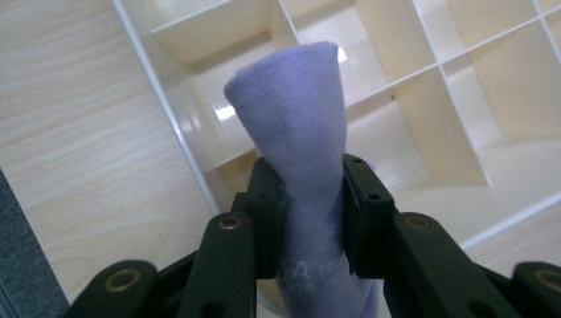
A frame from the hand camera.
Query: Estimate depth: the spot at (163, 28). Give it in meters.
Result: 0.121 meters
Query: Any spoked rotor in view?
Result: No
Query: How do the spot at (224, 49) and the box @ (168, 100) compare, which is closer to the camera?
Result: The box @ (168, 100)
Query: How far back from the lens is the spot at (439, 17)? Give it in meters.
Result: 0.182 meters
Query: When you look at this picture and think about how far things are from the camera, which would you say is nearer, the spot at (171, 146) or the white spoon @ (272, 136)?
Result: White spoon not found
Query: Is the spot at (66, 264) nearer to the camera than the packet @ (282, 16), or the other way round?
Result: Packet not found
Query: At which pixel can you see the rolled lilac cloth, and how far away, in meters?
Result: (295, 125), 0.076 meters
